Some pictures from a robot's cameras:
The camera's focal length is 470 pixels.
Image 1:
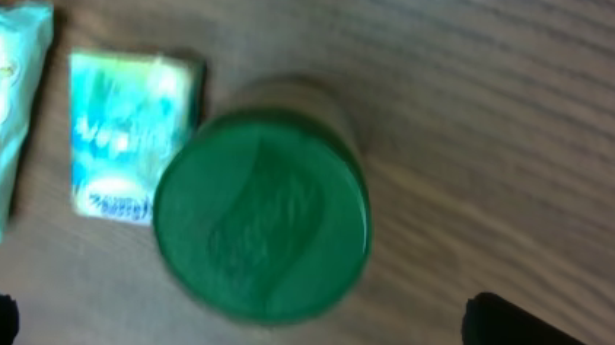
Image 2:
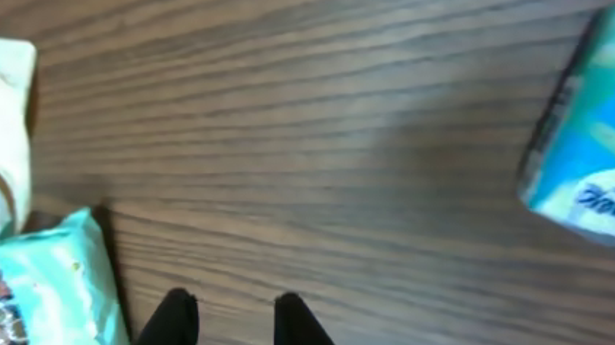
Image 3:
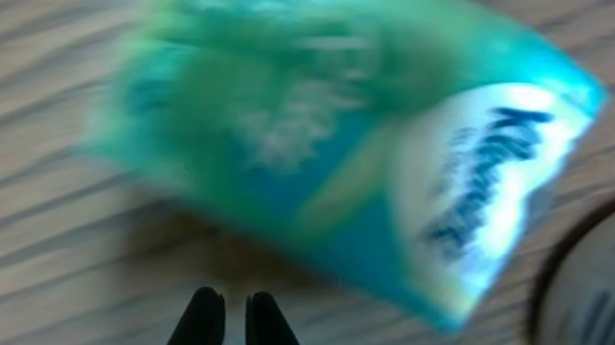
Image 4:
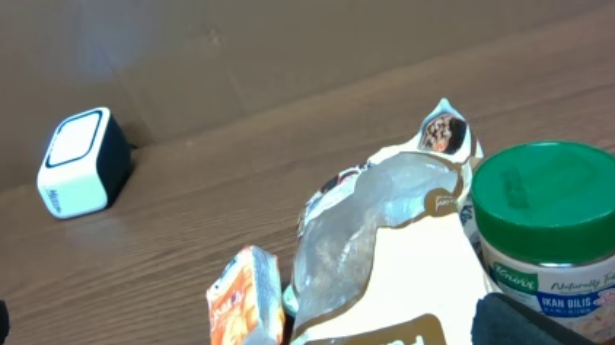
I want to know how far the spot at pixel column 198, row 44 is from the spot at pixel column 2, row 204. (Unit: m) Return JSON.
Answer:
{"value_m": 0.41}
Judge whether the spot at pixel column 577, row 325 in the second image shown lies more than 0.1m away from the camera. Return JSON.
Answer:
{"value": true}
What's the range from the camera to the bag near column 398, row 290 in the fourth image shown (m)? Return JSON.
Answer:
{"value_m": 0.23}
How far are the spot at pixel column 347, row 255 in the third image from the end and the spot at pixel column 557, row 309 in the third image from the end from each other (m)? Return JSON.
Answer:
{"value_m": 0.09}
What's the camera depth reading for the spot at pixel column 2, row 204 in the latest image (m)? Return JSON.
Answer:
{"value_m": 0.68}
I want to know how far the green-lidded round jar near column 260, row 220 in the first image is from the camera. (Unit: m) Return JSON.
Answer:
{"value_m": 0.14}
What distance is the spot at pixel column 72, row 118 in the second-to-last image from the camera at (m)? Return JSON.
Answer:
{"value_m": 0.10}
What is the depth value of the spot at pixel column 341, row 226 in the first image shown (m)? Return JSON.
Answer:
{"value_m": 0.14}
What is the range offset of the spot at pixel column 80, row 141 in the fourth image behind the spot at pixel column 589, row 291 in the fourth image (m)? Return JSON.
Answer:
{"value_m": 0.32}
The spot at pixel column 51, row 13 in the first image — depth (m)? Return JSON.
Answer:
{"value_m": 0.18}
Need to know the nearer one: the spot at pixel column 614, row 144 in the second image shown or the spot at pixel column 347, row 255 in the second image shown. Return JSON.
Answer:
{"value": "spot at pixel column 614, row 144 in the second image shown"}
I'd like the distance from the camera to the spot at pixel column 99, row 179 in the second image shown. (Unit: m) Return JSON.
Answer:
{"value_m": 0.26}
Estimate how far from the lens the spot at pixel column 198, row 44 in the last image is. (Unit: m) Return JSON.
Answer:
{"value_m": 0.60}
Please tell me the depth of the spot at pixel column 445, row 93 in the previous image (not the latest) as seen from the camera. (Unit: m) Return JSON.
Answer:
{"value_m": 0.09}
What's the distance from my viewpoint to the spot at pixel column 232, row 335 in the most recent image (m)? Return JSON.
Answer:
{"value_m": 0.29}
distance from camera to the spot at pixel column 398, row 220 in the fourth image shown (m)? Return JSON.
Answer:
{"value_m": 0.25}
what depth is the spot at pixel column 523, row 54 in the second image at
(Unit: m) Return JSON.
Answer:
{"value_m": 0.19}
